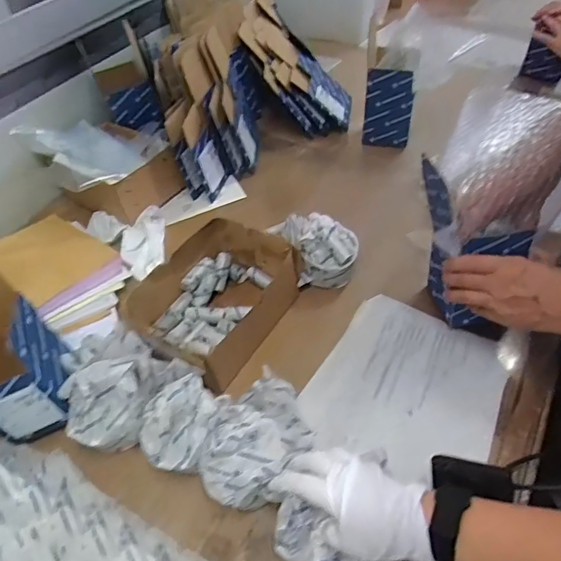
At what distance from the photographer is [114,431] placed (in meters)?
0.55

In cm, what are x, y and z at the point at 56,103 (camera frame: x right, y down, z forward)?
(-40.8, -32.1, 88.0)

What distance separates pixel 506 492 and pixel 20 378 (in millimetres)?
509

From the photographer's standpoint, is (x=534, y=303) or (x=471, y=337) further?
(x=471, y=337)

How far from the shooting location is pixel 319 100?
100.4 centimetres

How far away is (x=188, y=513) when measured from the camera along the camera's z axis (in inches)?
21.57

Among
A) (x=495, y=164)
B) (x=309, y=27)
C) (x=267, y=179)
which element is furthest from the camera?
(x=309, y=27)

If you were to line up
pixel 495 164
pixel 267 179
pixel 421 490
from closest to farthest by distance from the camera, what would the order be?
pixel 421 490 → pixel 495 164 → pixel 267 179

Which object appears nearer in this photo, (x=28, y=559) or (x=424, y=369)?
(x=28, y=559)

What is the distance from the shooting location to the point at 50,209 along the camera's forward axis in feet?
3.04

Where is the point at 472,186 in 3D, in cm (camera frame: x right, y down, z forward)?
(21.9, -10.7, 55.3)

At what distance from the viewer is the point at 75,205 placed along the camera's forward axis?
925 millimetres

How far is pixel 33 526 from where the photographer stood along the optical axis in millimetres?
518

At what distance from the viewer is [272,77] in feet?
3.14

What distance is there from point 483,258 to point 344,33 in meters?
1.09

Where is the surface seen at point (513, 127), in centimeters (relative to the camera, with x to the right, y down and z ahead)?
(27.4, -18.0, 56.9)

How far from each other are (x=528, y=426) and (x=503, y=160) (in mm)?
314

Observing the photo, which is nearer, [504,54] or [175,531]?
[175,531]

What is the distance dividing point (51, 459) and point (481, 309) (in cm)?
54.5

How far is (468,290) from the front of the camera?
58.1cm

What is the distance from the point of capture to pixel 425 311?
69.7cm

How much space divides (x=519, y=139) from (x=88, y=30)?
0.75 meters

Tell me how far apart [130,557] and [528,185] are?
588mm
